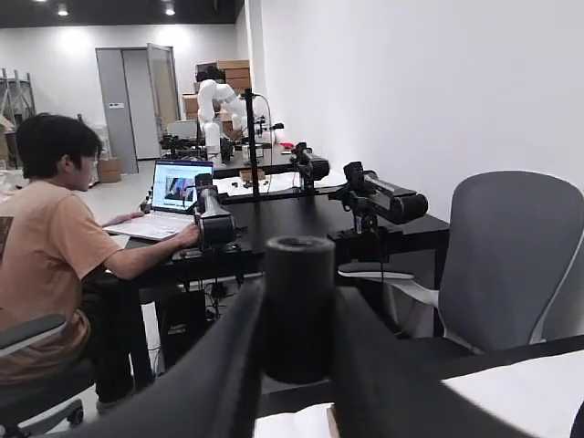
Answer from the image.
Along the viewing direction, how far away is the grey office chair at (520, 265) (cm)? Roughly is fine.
Estimated at 113 cm.
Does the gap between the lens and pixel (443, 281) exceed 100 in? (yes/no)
No.
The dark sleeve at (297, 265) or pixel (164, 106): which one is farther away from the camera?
I'd go with pixel (164, 106).
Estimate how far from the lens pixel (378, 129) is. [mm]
Roughly 2108 mm.
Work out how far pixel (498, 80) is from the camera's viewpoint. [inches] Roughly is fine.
Roughly 50 in.
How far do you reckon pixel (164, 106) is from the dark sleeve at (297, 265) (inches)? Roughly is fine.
Best guess: 262 in.
